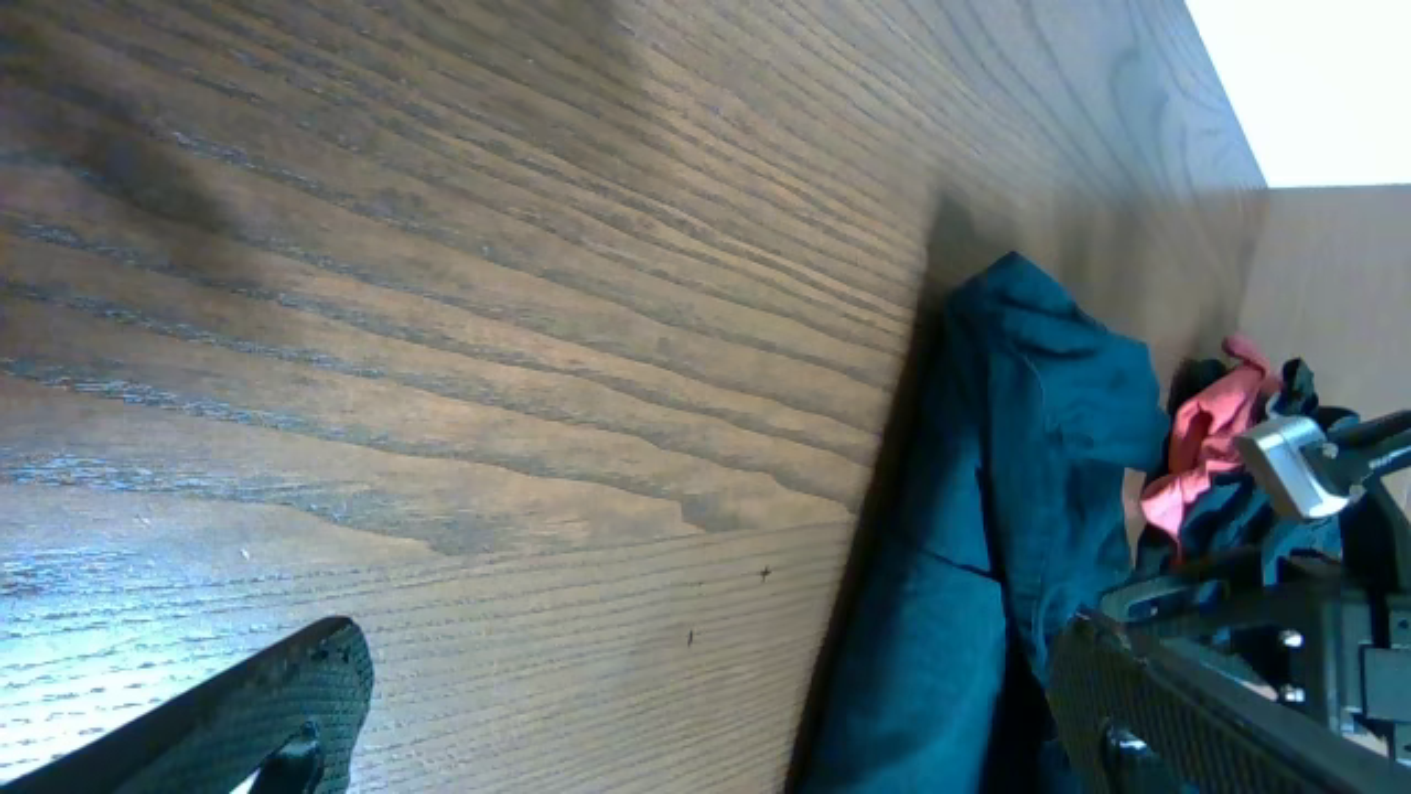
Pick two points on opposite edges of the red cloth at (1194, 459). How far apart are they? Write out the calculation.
True size ~ 18.9 cm
Edge pixels: (1152, 524), (1262, 358)
Apparent size = sqrt((1262 - 1152)**2 + (524 - 358)**2) = 199 px
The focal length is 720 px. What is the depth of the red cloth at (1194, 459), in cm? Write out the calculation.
Depth = focal length * true size / apparent size = 720 * 18.9 / 199 = 68.4 cm
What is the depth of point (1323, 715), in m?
0.26
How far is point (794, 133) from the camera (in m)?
0.23
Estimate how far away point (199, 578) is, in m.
0.13
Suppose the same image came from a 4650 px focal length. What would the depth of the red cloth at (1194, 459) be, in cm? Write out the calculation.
Depth = focal length * true size / apparent size = 4650 * 18.9 / 199 = 441.6 cm
